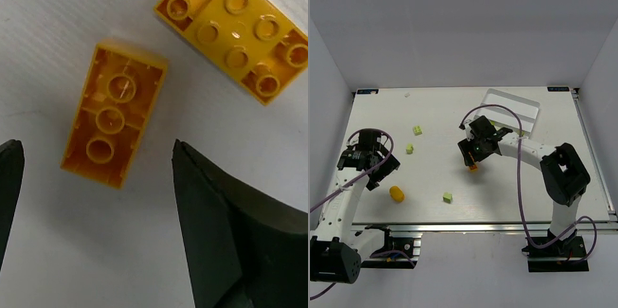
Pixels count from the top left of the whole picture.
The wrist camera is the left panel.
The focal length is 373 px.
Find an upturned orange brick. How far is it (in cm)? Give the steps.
Location: (116, 114)
Endpoints: (79, 101), (147, 123)
Apparent size = √((147 - 79)² + (123 - 101)²) = 71 px
Actual size ≈ 3.1 cm
Distance = focal length · actual size / apparent size = 373 · 3.1 / 71 = 16.3 cm
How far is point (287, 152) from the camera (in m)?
0.180
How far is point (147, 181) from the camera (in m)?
0.198
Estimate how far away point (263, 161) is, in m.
0.184
